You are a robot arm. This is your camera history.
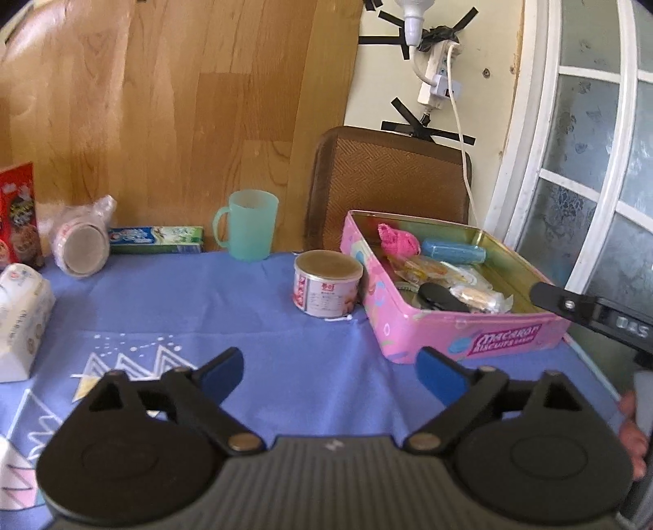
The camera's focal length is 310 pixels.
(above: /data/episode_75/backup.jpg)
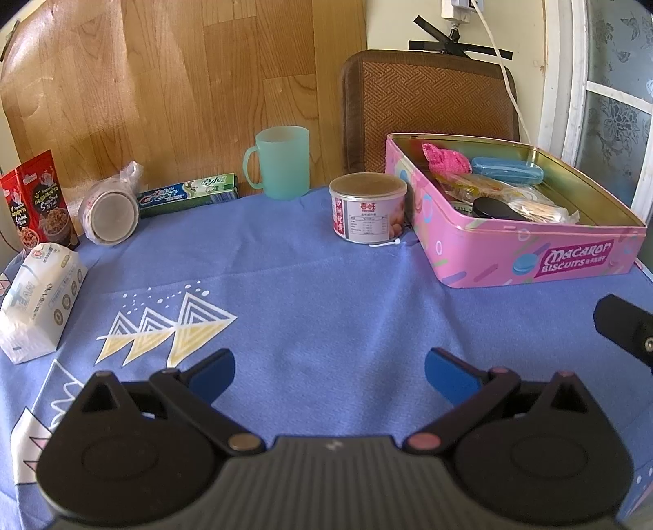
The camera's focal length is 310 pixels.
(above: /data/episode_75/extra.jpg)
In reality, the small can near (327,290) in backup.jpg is 76 millimetres wide.
